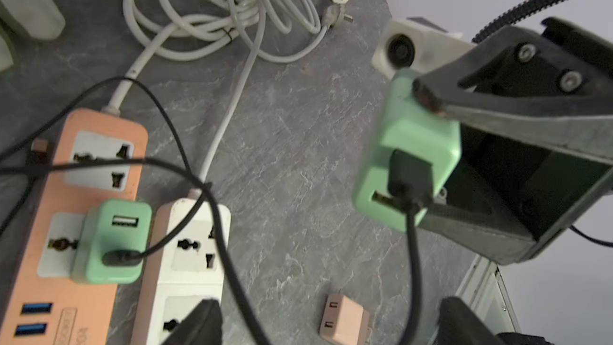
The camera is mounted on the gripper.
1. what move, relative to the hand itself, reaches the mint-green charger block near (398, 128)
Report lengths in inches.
right: 0.9, up: 1.9, forward: 0.9
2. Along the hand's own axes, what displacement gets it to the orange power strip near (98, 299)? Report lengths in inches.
left: 5.3, down: 3.1, forward: 2.6
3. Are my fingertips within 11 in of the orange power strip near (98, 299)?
yes
